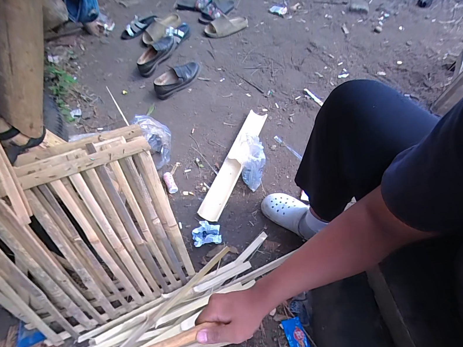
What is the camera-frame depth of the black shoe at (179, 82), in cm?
116.3
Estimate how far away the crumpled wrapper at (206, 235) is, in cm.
79.0
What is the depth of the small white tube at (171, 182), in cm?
91.5
